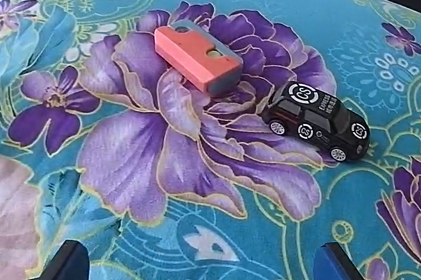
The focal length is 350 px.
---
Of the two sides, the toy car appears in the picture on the right.
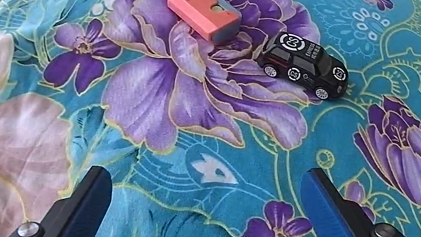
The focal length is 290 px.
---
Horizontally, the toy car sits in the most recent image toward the right.
